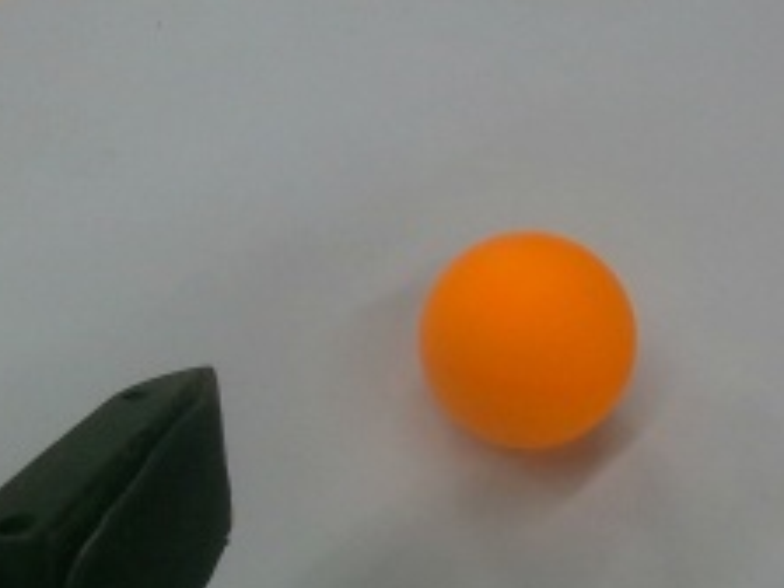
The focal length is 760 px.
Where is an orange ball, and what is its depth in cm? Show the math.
Location: (530, 316)
Endpoints: (421, 339), (635, 339)
Size in the image = 635 - 421 = 214 px
Real size ≈ 3.8 cm
Depth = focal length · real size / size in the image = 760 · 3.8 / 214 = 13.5 cm
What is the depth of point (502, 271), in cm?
13.0
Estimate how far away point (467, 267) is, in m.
0.133
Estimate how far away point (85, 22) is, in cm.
21.8
